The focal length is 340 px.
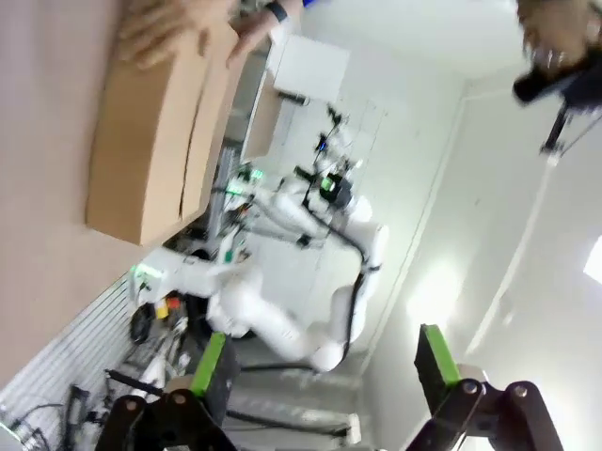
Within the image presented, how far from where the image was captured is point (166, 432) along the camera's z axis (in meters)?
0.08

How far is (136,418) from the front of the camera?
8.2 cm

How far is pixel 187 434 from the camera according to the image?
0.271 ft
